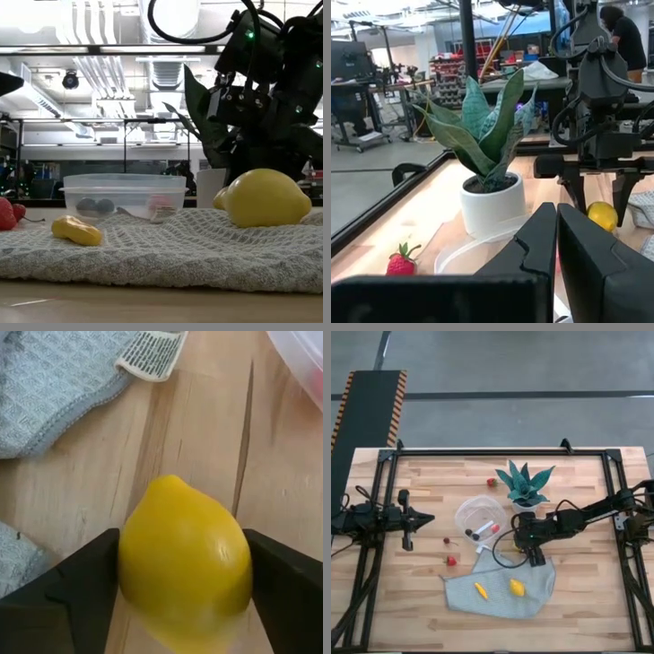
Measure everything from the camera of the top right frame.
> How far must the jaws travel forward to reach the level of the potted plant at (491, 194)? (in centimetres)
25.9 centimetres more.
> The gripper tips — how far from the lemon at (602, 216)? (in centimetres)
approx 27.3 centimetres
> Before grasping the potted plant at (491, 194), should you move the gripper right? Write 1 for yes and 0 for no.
0
